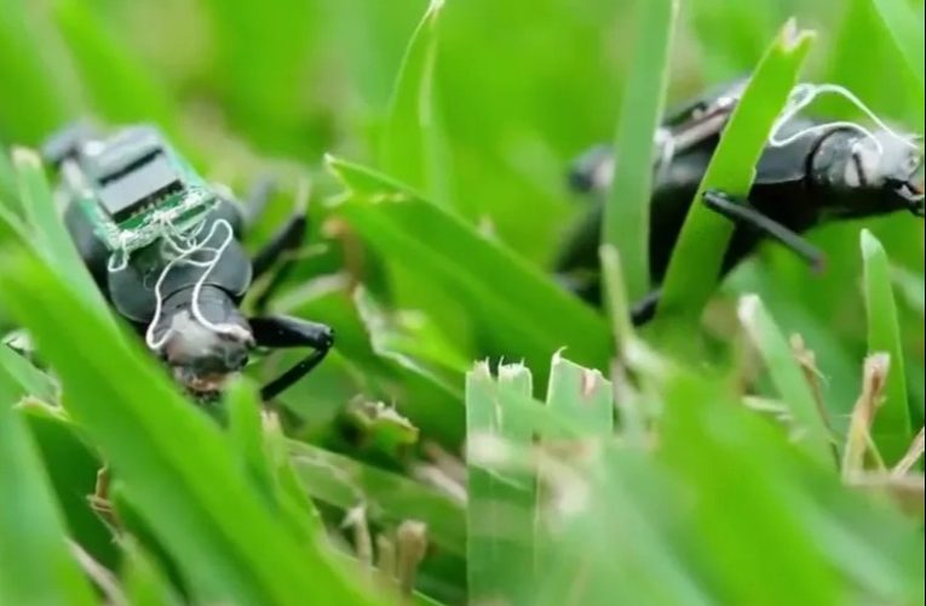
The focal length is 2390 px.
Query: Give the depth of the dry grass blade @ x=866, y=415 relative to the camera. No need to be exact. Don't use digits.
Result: Five inches
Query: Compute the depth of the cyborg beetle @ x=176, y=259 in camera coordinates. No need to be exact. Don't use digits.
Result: Five inches
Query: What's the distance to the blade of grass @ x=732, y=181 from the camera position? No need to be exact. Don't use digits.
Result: Five inches
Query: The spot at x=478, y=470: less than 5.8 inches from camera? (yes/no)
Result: Yes
